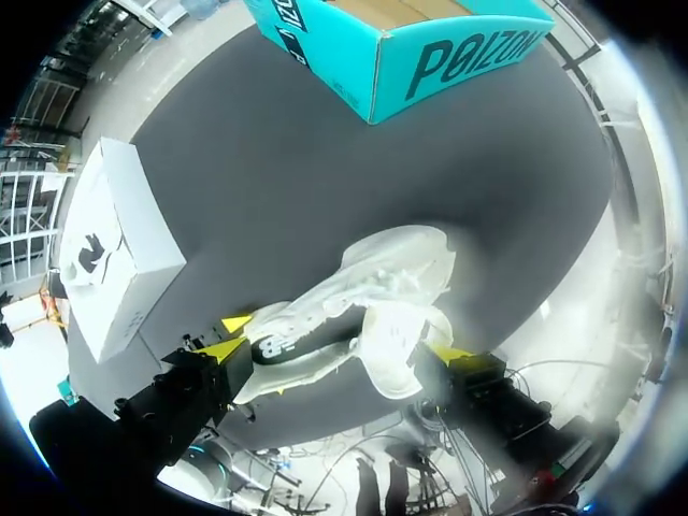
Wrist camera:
Is it pixel x=350, y=438 or pixel x=482, y=329 that's closer to the camera? Reply in plain English. Answer: Of pixel x=482, y=329 and pixel x=350, y=438, the one nearer the lens is pixel x=482, y=329.
Let me know the depth of pixel x=278, y=189. Reply in plain English. Answer: The camera sees pixel x=278, y=189 at a depth of 26.6 cm.
In the actual world, pixel x=278, y=189 is how far from pixel x=350, y=438? Reply in plain English. Answer: The distance from pixel x=278, y=189 to pixel x=350, y=438 is 165.3 cm.
Where along the depth axis is pixel x=454, y=114, counting from the camera? Reply in plain English. Answer: The distance from the camera to pixel x=454, y=114 is 23.1 cm.
If you stretched a string from pixel x=228, y=228 straight to pixel x=476, y=159, how long would it be? Reply in plain English. Answer: The Euclidean distance from pixel x=228, y=228 to pixel x=476, y=159 measures 34.6 cm.
If you stretched a string from pixel x=454, y=114 straight to pixel x=482, y=329, how long would it be? Reply in plain English. Answer: The distance separating pixel x=454, y=114 and pixel x=482, y=329 is roughly 30.7 cm.
Depth estimate for pixel x=447, y=192, please. Reply in plain English. Answer: In this image, the depth of pixel x=447, y=192 is roughly 25.0 cm.
Given 37 cm, is pixel x=228, y=228 nearer the camera than that? Write 1 for yes and 0 for no. Answer: 1
